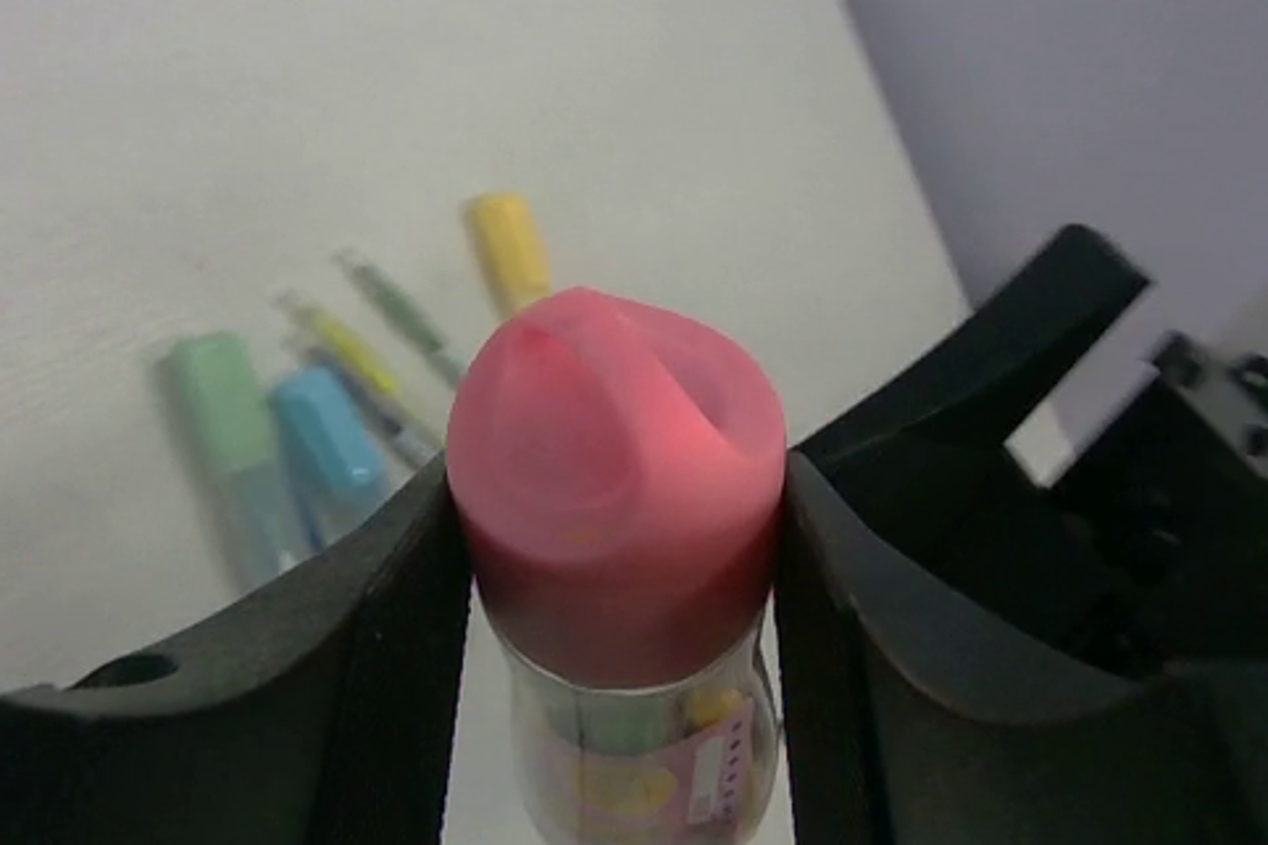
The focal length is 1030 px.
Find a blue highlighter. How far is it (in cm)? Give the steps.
Position in the image: (338, 472)
Opposite edges: (290, 467), (369, 438)
Span in pixels = sqrt((369 - 290)^2 + (467 - 438)^2) = 84 px
Physical span ≈ 2.8 cm
Depth = focal length * physical span / span in pixels = 1030 * 2.8 / 84 = 34.3 cm
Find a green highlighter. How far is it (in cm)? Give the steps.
Position in the image: (222, 398)
Opposite edges: (205, 468), (277, 443)
Span in pixels = sqrt((277 - 205)^2 + (468 - 443)^2) = 76 px
Physical span ≈ 2.4 cm
Depth = focal length * physical span / span in pixels = 1030 * 2.4 / 76 = 32.5 cm
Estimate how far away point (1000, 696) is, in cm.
6.5
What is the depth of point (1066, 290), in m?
0.218
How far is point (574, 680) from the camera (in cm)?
13.7
